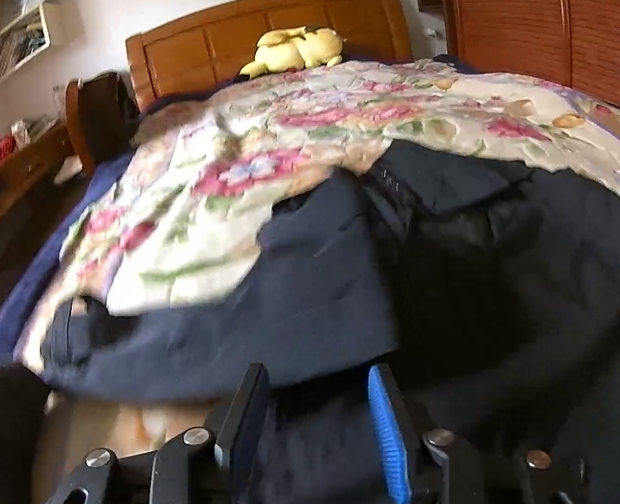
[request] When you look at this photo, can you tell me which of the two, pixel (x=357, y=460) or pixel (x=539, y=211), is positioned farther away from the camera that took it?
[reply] pixel (x=539, y=211)
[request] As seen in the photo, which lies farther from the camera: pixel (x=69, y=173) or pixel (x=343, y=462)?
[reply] pixel (x=69, y=173)
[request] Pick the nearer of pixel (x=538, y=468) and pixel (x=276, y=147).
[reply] pixel (x=538, y=468)
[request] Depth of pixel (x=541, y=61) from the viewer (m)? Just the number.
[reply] 0.818
